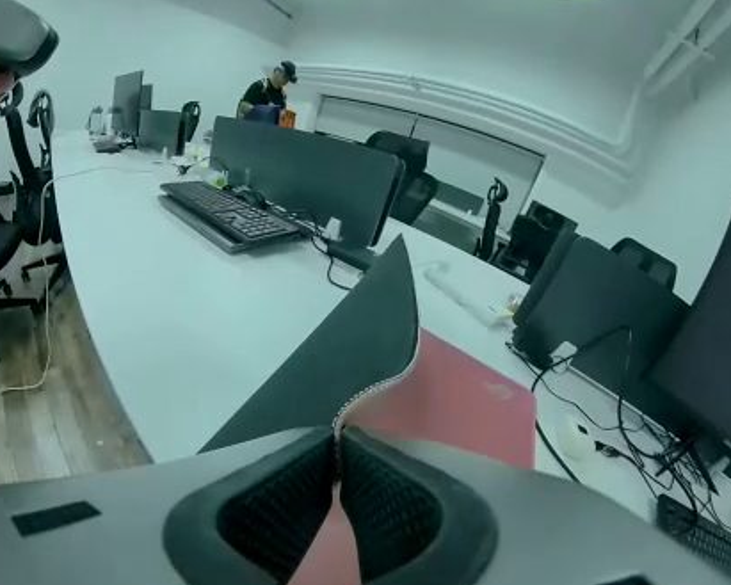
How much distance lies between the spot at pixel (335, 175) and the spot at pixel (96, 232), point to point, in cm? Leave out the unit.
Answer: 56.4
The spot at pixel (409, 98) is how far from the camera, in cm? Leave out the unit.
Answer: 310.7
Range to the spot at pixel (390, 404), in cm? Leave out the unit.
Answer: 29.4
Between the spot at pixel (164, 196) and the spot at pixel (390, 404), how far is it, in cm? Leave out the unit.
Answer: 71.7
